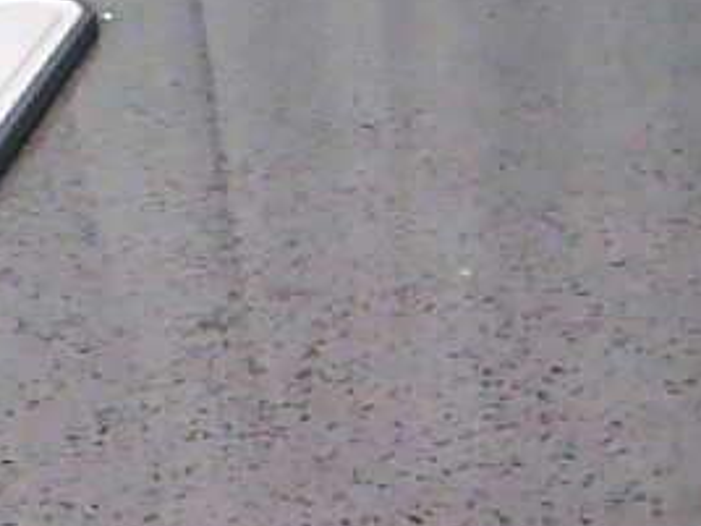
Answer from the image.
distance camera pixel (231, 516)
0.249 metres or so.
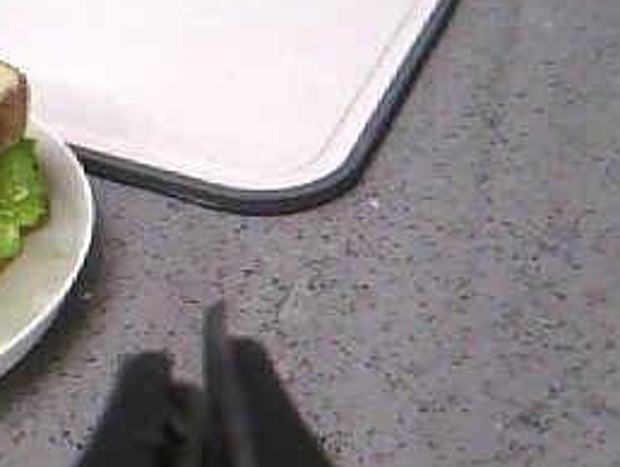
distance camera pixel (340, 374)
0.380 metres or so.
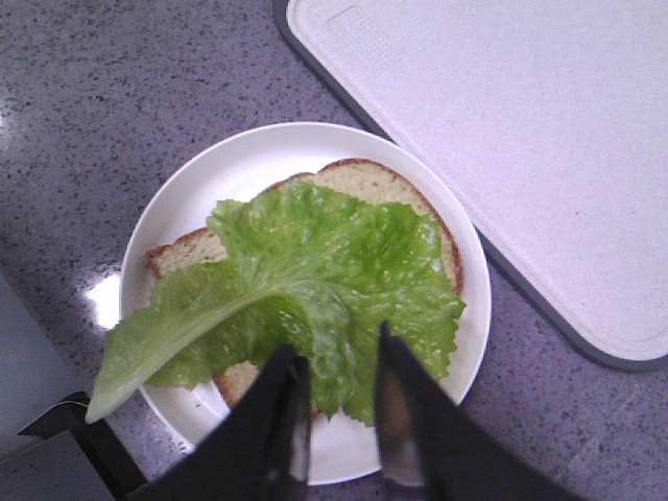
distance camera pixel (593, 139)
0.309 metres or so.
